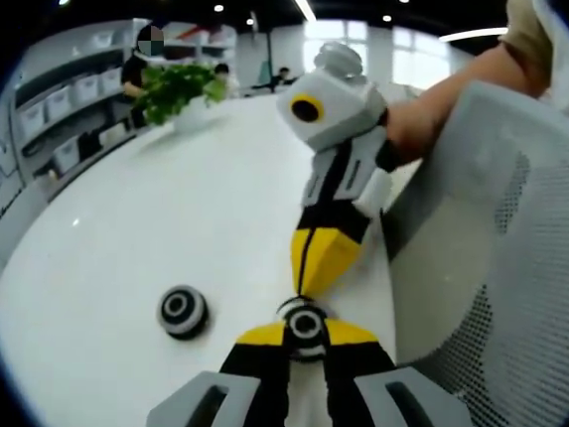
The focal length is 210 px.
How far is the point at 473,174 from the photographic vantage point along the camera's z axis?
12.6 centimetres

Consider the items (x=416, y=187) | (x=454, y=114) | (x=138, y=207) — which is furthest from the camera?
(x=138, y=207)

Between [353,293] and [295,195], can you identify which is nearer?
[353,293]

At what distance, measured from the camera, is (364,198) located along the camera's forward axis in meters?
0.12

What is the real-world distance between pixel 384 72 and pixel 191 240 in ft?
16.88

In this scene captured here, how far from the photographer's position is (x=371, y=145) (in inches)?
5.44

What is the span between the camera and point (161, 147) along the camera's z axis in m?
0.60

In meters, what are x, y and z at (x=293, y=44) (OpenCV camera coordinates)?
(0.113, -3.835, 3.631)

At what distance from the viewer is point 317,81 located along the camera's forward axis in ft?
0.43

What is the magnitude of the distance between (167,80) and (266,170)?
22.54 inches

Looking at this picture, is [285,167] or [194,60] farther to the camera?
[194,60]

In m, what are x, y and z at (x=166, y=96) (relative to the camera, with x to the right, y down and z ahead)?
(-0.411, -0.403, 0.561)

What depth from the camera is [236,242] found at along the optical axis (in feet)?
0.69

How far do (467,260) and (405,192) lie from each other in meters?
0.11

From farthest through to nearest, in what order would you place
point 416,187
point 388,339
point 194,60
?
point 194,60 → point 416,187 → point 388,339

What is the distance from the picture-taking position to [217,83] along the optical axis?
2.157 feet

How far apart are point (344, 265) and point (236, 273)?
9.7 centimetres

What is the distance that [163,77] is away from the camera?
54.3cm

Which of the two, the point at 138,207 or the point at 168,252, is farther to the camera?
the point at 138,207

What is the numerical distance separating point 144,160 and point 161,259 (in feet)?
1.56

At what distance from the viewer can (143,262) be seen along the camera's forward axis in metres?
0.20

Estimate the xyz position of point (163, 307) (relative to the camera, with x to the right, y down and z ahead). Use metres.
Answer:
(-0.095, 0.070, 0.131)

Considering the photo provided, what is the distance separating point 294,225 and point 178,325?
0.15 m
